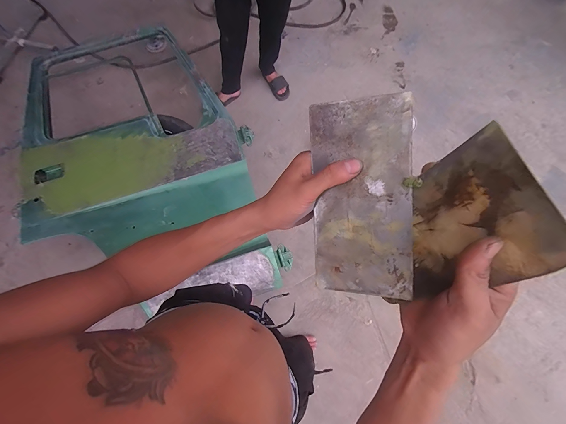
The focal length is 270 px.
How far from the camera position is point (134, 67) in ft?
5.262

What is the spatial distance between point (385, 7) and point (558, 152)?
150.1 cm

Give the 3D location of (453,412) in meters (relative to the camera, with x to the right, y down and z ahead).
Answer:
(0.777, 0.913, 1.223)

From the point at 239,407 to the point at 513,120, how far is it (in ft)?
6.996

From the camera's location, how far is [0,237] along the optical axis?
140.9 centimetres

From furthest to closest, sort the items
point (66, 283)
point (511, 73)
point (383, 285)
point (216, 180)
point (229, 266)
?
point (511, 73) > point (216, 180) > point (229, 266) > point (66, 283) > point (383, 285)

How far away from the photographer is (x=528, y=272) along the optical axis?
183 millimetres

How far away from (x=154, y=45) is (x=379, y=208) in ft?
6.700

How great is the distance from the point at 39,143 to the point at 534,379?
2.627 m

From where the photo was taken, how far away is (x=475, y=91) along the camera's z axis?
5.588ft

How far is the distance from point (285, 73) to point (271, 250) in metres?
1.239

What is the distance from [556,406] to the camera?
4.102ft

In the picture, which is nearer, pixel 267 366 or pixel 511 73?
pixel 267 366

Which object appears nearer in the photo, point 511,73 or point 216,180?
point 216,180

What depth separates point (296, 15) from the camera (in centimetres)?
194.3

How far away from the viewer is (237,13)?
1314 mm

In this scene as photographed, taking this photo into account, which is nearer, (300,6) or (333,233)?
(333,233)

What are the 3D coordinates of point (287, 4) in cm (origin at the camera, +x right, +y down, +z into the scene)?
(2.1, -98.4, 127.1)

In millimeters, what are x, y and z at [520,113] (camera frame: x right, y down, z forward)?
(1476, -615, 1670)

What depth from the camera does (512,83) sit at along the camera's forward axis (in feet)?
5.657

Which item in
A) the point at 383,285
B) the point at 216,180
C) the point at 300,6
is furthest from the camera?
the point at 300,6

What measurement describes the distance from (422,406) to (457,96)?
6.462 ft

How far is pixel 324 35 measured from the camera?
1.849 metres
